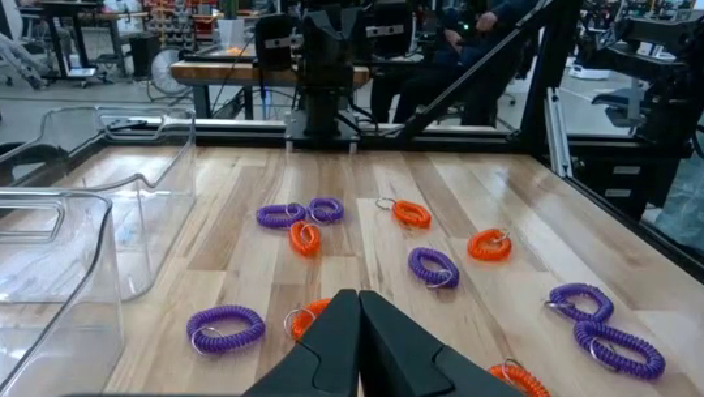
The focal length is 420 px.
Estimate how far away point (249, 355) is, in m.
0.292
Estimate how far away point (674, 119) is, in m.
0.699
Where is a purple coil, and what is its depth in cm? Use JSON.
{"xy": [213, 345], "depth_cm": 29.4}
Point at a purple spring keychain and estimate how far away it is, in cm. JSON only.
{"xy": [445, 278], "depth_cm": 37.4}
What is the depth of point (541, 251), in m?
0.433
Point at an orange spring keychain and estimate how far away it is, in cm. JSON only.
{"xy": [488, 247], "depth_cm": 42.8}
